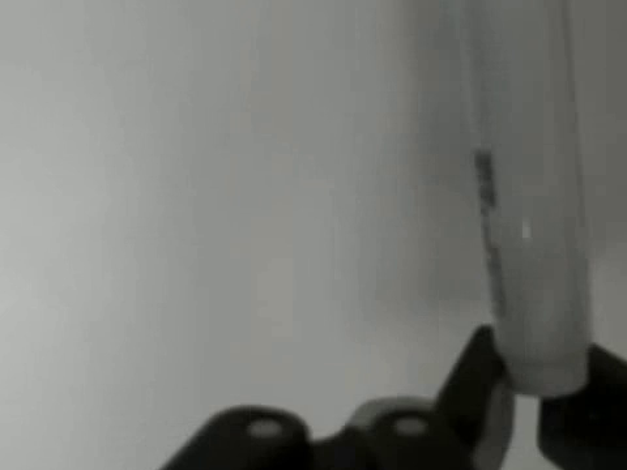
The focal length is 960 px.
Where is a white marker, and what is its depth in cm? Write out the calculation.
Position in the image: (515, 16)
Edge pixels: (467, 100), (574, 90)
Apparent size = sqrt((574 - 467)^2 + (100 - 90)^2) = 107 px
Physical size ≈ 1.6 cm
Depth = focal length * physical size / apparent size = 960 * 1.6 / 107 = 14.4 cm
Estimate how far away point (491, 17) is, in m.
0.137
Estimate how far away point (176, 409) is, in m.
0.208
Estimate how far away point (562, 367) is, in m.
0.155
